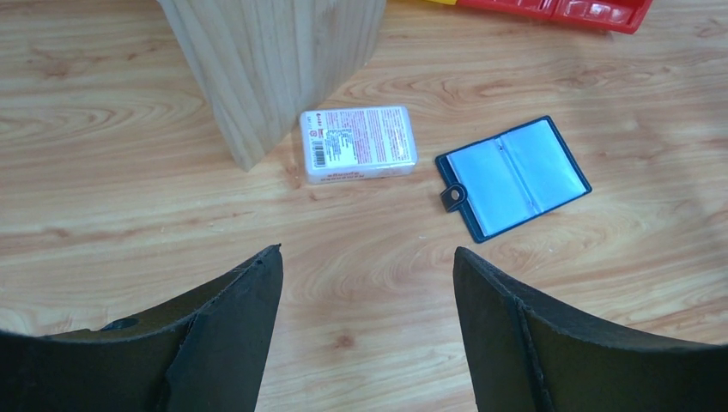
The sideways correction needed to align the end effector with the card holder at column 512, row 175 is 15.5cm to the right.
The card holder at column 512, row 175 lies at roughly 40.5cm from the camera.
